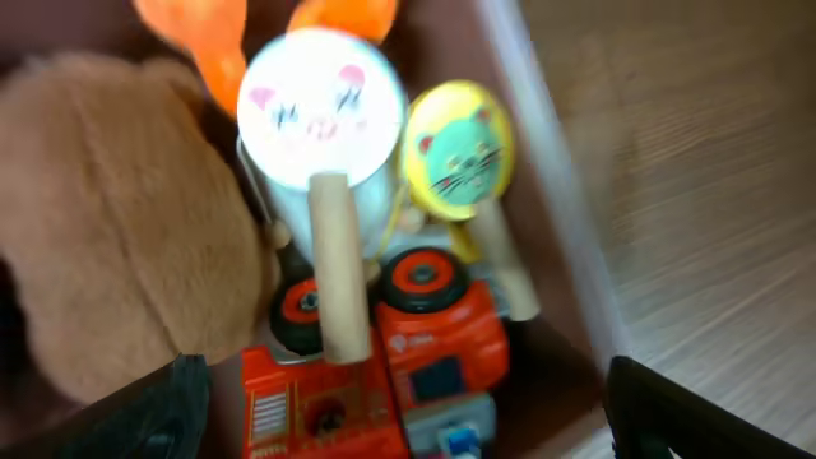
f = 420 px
My fingers vs the yellow cat-face rattle @ (459,142): how far apart, left to right? (in inches)
Right: 0.7 inches

How far is the brown plush @ (116,217) laterally from where the fingertips are? (in inches)
Left: 2.8 inches

How far to the left or right of where the gripper is pointing is the red fire truck @ (384,371)? (in inches)
Left: 0.3 inches

Approach-axis distance from fingertips to the white cat-face rattle @ (320,102), please. (in inches)
2.3 inches

Tell me how much farther the gripper must advance to line up with the brown plush @ (116,217). (in inches)
0.9 inches

What is the two-direction offset between the gripper axis and the white cat-face rattle @ (320,102)? (in inches)
Left: 1.0 inches; up: 2.0 inches

How far past the fingertips, in the pointing direction, is the yellow cat-face rattle @ (459,142)? (in inches)
3.0 inches

